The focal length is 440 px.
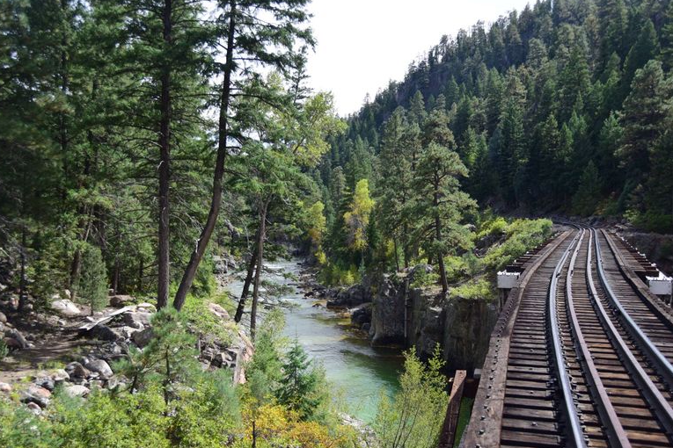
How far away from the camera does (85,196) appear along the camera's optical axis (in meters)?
14.3

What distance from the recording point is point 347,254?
2243 inches

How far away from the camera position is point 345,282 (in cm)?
5250

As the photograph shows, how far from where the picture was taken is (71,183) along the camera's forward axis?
50.6 ft

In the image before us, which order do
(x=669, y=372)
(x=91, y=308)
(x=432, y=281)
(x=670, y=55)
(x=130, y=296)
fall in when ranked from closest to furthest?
(x=669, y=372) < (x=91, y=308) < (x=130, y=296) < (x=432, y=281) < (x=670, y=55)

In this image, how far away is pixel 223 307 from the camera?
76.7 feet

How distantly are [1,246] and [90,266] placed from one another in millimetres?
2991

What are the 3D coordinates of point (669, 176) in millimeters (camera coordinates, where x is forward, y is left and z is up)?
(29725, -22779, 3275)

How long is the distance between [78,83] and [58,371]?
1136 cm

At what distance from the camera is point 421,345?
1055 inches

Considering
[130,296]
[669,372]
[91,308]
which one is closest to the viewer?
[669,372]

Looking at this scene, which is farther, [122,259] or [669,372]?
[122,259]

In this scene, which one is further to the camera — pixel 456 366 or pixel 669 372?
pixel 456 366

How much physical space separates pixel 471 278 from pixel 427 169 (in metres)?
7.36

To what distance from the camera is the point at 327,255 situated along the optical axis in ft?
218

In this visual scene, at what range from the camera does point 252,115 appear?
12.1 meters

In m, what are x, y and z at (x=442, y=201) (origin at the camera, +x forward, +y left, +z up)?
(27.13, -6.55, 1.39)

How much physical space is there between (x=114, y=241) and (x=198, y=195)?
888cm

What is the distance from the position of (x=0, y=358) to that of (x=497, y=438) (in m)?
11.0

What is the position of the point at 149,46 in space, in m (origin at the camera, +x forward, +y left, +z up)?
(11.00, 4.68, 4.43)

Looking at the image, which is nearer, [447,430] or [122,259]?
[447,430]

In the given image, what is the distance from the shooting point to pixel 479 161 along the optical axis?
70.9m

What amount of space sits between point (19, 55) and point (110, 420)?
1178 centimetres
